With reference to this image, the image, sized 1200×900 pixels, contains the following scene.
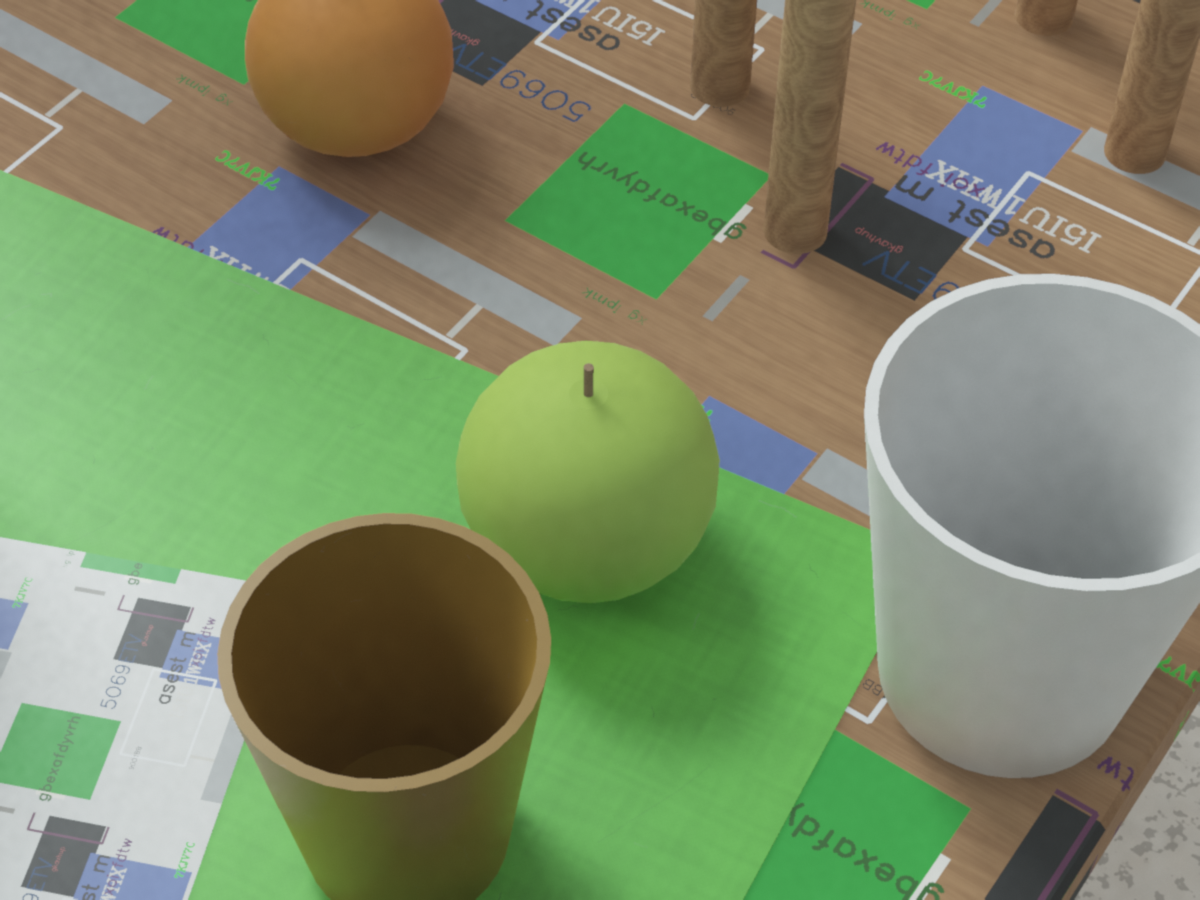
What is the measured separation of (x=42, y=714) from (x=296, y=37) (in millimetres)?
213

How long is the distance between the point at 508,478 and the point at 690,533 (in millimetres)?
49

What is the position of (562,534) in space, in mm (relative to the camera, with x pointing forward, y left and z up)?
(555, 9, -21)

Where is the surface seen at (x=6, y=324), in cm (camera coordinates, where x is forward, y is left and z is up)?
(65.6, 17.2, 3.6)

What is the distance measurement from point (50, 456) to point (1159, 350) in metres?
0.300

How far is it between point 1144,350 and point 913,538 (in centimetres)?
8.4

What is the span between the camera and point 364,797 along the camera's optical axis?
18.50 inches

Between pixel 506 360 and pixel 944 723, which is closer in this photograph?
pixel 944 723

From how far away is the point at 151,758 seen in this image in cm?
56.6

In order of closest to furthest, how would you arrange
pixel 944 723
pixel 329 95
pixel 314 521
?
pixel 944 723, pixel 314 521, pixel 329 95

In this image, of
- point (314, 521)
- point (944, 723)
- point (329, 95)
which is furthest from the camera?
point (329, 95)

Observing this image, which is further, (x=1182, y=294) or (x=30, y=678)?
(x=1182, y=294)

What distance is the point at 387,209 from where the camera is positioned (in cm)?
68.7

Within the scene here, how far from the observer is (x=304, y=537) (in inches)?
19.98

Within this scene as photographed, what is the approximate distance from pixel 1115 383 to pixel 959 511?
2.25 inches

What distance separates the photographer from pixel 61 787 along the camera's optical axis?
560 mm

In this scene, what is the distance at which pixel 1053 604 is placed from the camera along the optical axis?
484 mm

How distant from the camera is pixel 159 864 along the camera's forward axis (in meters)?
0.547

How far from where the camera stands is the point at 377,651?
0.539 meters

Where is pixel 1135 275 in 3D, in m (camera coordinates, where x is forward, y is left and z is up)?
(0.673, -0.160, 0.052)

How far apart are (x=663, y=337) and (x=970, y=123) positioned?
134 mm

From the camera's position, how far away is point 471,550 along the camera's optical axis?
1.668 ft

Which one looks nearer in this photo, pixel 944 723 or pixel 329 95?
pixel 944 723
